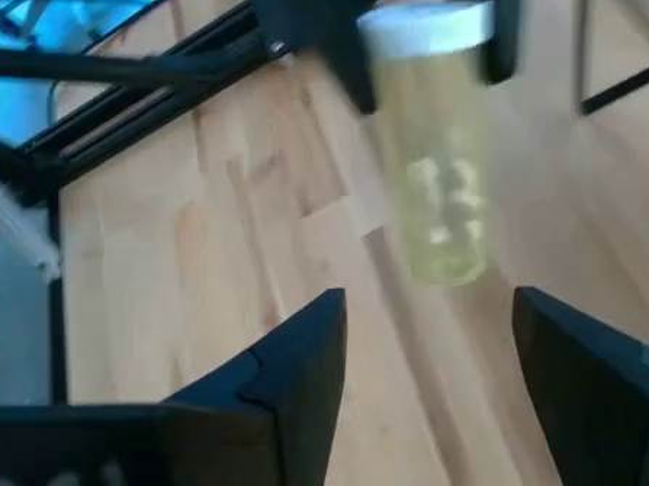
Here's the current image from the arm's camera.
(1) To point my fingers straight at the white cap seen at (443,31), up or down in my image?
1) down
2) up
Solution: 2
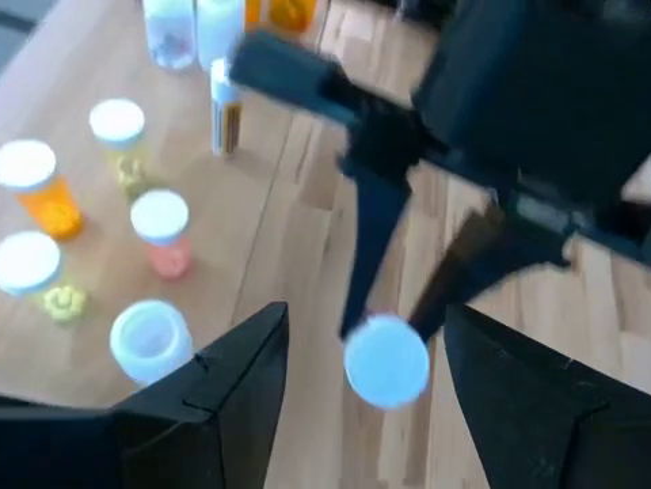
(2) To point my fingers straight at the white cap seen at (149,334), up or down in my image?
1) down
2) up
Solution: 1
